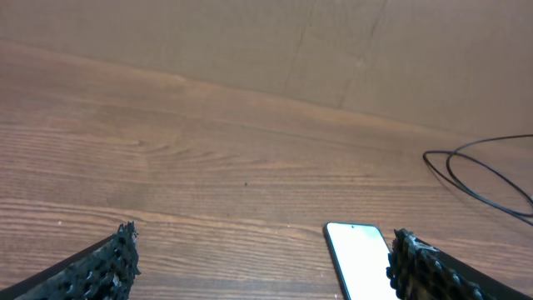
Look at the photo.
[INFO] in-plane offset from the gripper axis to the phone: right: 107 mm / down: 167 mm
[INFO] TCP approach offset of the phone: 163 mm
